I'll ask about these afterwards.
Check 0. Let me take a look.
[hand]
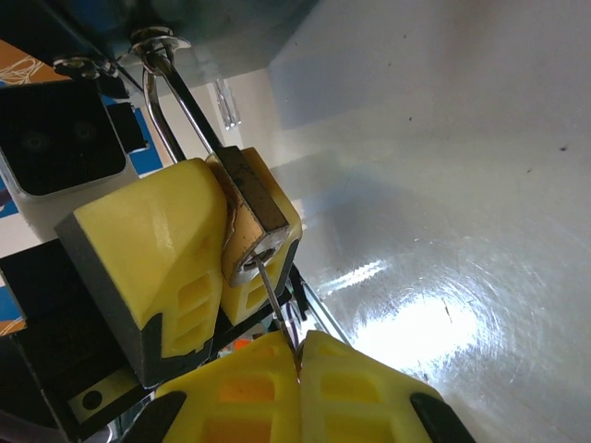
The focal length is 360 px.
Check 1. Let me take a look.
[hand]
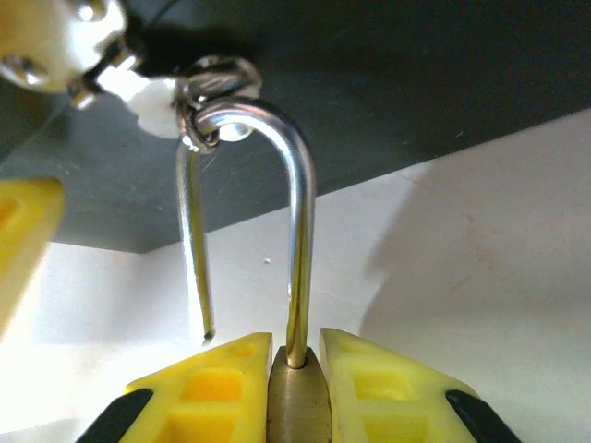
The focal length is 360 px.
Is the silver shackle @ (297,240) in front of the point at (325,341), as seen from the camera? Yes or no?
Yes.

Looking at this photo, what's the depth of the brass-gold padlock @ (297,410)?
67 millimetres.

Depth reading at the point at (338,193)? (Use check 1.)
107 millimetres.

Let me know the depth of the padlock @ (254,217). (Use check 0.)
82 millimetres.

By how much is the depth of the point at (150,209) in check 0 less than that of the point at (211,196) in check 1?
25 millimetres.

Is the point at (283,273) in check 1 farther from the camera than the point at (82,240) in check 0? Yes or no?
Yes.

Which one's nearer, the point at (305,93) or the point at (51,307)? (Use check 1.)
The point at (305,93).

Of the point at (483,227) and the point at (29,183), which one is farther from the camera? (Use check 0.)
The point at (29,183).

